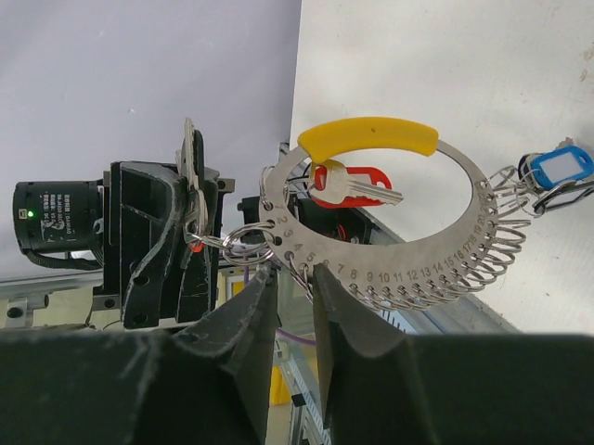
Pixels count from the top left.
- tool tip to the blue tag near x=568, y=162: 0.20m.
